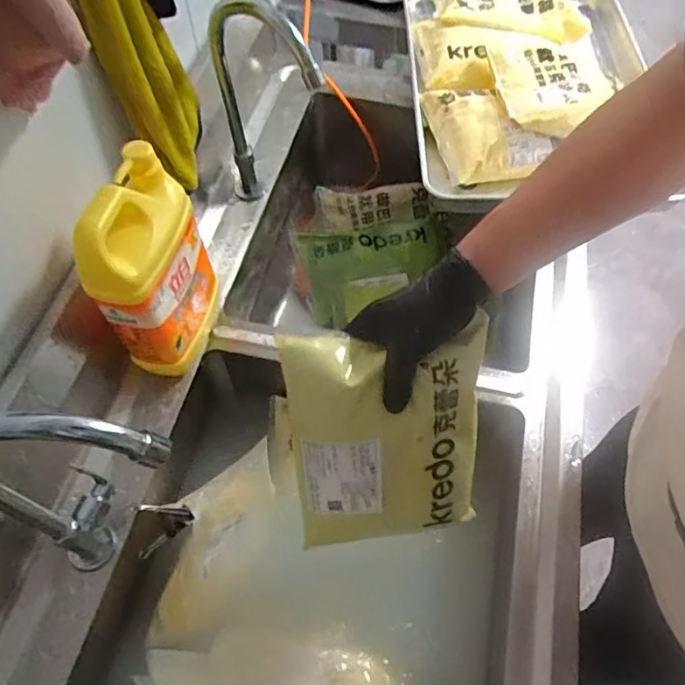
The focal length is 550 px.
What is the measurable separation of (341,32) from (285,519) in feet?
3.025

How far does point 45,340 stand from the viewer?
0.576 m

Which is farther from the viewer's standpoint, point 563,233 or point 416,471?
point 416,471

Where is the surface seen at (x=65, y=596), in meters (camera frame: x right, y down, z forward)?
(-0.272, 0.252, 0.535)

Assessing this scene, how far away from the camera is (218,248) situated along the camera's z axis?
2.646 feet

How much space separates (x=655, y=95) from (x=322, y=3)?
2.752 ft

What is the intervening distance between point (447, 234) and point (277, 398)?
0.477 meters

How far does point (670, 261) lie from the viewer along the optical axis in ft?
4.921

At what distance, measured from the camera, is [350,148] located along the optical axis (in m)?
1.045

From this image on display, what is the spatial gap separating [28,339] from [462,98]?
27.04 inches

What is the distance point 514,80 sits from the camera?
2.881ft

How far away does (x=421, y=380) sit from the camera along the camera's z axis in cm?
49.6

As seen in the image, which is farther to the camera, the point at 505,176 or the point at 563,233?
the point at 505,176

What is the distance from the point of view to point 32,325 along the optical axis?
0.567 metres

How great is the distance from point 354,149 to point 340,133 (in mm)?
44

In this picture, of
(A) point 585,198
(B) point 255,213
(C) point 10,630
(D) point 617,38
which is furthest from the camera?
(D) point 617,38

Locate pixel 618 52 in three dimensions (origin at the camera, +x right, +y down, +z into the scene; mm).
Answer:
(530, -543, 1090)

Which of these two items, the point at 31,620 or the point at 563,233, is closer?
the point at 563,233

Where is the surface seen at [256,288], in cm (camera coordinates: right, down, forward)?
(-13.1, -7.9, 89.5)

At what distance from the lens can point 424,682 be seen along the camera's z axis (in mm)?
564

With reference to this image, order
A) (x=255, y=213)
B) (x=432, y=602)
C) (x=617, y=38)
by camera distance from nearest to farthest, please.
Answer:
(x=432, y=602)
(x=255, y=213)
(x=617, y=38)

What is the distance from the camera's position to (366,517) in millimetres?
570

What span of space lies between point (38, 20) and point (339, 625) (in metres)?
0.616
